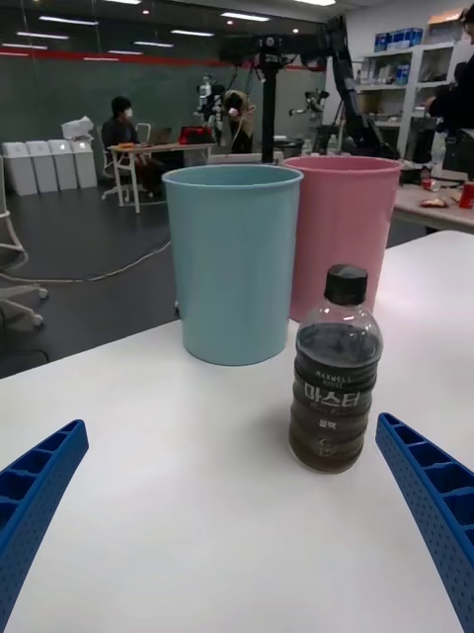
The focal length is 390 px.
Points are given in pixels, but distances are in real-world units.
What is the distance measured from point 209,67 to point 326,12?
2.153 meters

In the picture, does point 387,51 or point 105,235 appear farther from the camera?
point 387,51

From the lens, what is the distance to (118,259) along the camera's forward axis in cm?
328.7

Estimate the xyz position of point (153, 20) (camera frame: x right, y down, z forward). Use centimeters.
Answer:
(-128.3, -466.5, 601.4)

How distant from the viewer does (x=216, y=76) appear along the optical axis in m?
6.736

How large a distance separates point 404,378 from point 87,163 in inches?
249.43

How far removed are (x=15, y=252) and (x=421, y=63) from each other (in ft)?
22.335

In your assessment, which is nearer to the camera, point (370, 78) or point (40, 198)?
point (40, 198)

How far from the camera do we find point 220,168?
1.712ft

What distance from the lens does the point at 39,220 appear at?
14.884 feet

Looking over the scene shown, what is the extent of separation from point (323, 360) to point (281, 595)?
16.1 centimetres

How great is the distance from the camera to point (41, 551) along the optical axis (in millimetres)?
288

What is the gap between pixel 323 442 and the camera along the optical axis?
0.329 meters

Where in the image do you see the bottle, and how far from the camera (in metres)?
(335,375), 0.295 metres

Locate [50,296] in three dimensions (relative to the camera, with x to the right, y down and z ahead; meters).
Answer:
(-1.280, -0.154, 2.677)

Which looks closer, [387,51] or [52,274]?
[52,274]

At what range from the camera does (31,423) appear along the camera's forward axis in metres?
0.409

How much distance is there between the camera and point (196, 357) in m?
0.516
